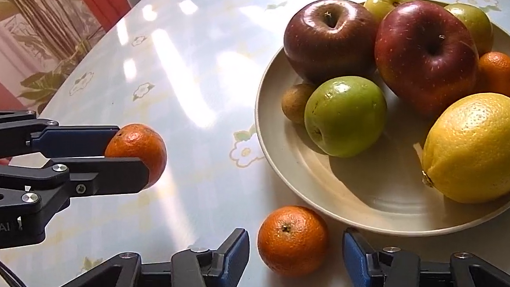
[request] Suppose the green apple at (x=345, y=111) gets bumped leftward in the photo. Does that move it toward the centre?
[reply] yes
[request] Turn this picture through a full turn: is the green apple then on the right or left of it?
[reply] right
